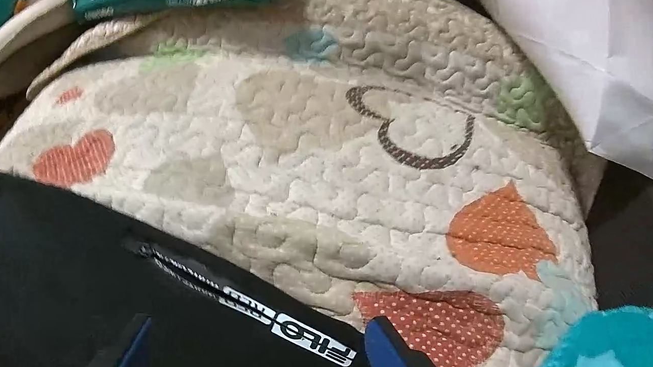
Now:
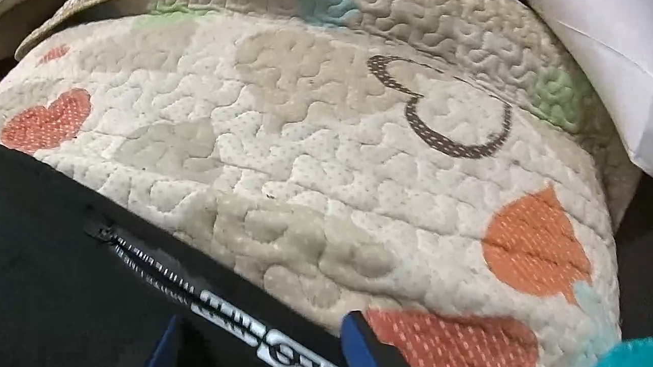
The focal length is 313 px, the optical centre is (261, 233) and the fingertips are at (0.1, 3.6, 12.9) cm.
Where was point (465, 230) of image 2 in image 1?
[431, 228]
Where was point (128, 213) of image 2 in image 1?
[162, 233]
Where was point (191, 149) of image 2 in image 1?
[207, 180]
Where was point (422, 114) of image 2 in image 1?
[393, 136]
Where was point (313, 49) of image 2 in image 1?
[299, 88]
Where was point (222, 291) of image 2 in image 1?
[240, 286]
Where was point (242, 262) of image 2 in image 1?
[256, 264]
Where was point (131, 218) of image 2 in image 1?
[165, 236]
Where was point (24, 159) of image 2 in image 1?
[59, 192]
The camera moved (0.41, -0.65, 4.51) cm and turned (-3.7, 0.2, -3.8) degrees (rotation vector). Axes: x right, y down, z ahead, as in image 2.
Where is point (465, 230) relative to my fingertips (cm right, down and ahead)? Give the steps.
In image 1: (431, 228)
Lens distortion: too large to triangulate
Depth by eye: about 14.0 cm
Right of the camera: about 10.8 cm
Down from the camera: about -0.2 cm
From the fingertips = (right, down, depth) - fingertips = (10.8, -0.2, 14.0) - (0.1, 3.6, 12.9) = (10.7, -3.8, 1.1) cm
If I closed now, would that point be between the fingertips? no
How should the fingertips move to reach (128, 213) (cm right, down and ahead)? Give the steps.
In image 1: (162, 233)
Lens distortion: too large to triangulate
Depth by eye: about 14.0 cm
Right of the camera: about -6.4 cm
Down from the camera: about -1.0 cm
From the fingertips = (right, down, depth) - fingertips = (-6.4, -1.0, 14.0) - (0.1, 3.6, 12.9) = (-6.5, -4.6, 1.1) cm
If I closed now, would that point be between the fingertips? no
